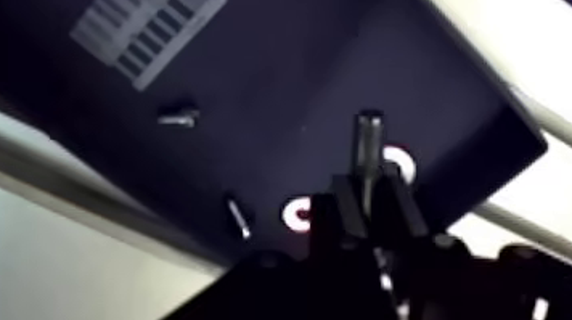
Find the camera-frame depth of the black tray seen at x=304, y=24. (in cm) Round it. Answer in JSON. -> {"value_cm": 21}
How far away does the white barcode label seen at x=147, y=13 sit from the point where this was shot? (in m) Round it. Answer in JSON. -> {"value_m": 0.21}
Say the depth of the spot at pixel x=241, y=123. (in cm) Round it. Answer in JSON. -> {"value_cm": 24}
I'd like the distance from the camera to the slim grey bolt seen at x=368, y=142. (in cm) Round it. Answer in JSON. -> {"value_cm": 17}
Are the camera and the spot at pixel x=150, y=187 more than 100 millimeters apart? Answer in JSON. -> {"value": true}
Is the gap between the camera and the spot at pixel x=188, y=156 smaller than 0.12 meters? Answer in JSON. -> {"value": false}
